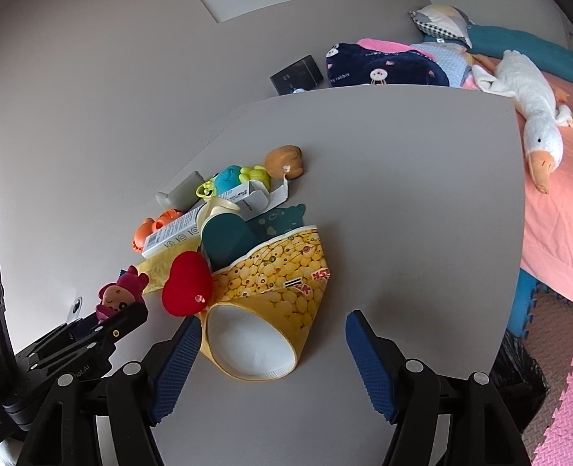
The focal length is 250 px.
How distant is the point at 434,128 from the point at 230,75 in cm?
41.7

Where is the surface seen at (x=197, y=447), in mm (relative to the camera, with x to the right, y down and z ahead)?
(-55, 134, 107)

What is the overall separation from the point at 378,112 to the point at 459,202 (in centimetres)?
17.4

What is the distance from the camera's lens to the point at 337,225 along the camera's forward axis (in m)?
0.18

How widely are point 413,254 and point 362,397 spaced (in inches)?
3.47

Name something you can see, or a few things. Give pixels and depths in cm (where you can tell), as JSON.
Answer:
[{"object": "plush goose", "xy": [527, 97]}, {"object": "squashed yellow paper cup", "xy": [270, 301], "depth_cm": 11.9}, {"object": "brown toy", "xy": [284, 160], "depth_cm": 22.6}, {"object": "red heart", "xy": [186, 285], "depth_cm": 13.9}]

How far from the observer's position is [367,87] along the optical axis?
13.35 inches

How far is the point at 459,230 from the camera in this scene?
135mm

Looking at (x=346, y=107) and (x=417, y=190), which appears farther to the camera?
(x=346, y=107)

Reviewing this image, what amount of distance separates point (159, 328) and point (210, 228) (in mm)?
108

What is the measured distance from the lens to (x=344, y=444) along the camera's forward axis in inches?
3.41

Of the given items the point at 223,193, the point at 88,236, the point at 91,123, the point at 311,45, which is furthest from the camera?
the point at 311,45

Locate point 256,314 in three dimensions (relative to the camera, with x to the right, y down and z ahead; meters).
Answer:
(-0.014, 0.038, 0.112)

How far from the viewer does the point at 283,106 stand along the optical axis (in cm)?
42.3

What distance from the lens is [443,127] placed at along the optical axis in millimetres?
203

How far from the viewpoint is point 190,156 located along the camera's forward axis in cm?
44.3

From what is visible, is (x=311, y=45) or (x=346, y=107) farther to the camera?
(x=311, y=45)

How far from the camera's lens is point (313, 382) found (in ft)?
0.38
